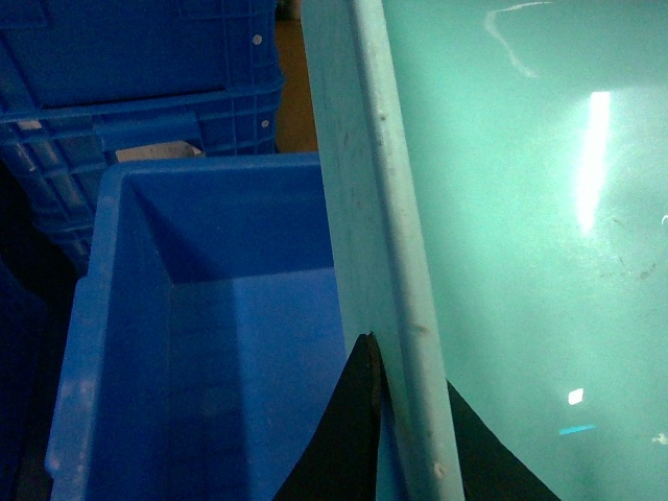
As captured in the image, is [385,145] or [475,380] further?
[475,380]

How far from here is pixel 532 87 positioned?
0.171 meters

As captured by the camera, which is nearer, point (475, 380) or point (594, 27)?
point (475, 380)

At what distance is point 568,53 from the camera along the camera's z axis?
17.5 centimetres

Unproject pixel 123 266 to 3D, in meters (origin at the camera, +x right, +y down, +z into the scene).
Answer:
(-0.161, 0.004, 0.312)

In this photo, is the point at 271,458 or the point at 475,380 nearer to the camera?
the point at 475,380

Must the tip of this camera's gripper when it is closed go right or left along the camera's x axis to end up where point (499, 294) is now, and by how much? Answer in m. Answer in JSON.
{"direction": "right", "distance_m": 0.049}

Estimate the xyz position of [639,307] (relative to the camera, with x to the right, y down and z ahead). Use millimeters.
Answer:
(116, 18, 166)

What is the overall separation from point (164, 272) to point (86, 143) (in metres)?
0.158

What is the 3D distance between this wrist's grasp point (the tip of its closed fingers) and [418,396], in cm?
3.5

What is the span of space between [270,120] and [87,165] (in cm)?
20.9

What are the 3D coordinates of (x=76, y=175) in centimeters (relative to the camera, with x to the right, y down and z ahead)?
(-29.0, -9.3, 46.1)

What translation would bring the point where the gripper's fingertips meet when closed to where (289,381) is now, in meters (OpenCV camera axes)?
(-0.062, 0.097, 0.323)

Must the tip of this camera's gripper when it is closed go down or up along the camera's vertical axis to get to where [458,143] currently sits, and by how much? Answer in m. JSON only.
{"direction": "up", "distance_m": 0.068}

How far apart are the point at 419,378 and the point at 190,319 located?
0.423 meters

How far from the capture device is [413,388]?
6.6cm

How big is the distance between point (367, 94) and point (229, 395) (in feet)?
1.293

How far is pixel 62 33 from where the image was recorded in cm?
36.6

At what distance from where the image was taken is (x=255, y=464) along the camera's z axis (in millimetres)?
374

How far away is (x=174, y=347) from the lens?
43.0 cm

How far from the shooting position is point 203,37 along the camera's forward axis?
0.414m

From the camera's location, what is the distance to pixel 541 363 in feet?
0.506

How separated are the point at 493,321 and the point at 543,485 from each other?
0.322ft

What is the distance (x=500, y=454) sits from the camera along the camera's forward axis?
0.064 m

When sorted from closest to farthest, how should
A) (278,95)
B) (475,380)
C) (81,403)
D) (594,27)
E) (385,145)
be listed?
(385,145) → (475,380) → (594,27) → (81,403) → (278,95)

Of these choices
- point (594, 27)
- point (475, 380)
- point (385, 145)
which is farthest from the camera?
point (594, 27)

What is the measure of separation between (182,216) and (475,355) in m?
0.311
